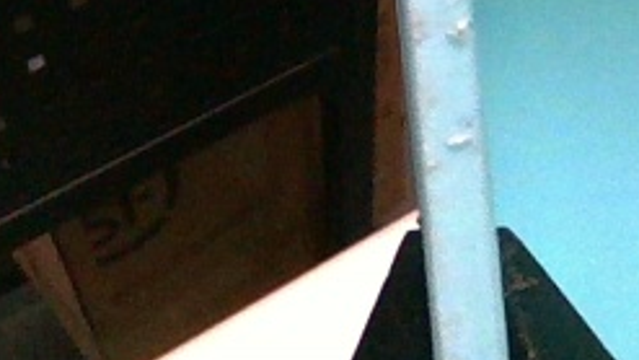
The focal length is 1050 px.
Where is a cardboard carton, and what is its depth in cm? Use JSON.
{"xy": [200, 231], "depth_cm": 99.9}
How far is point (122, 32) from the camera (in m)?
0.695
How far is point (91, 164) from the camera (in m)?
0.750
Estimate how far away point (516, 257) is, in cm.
9.1
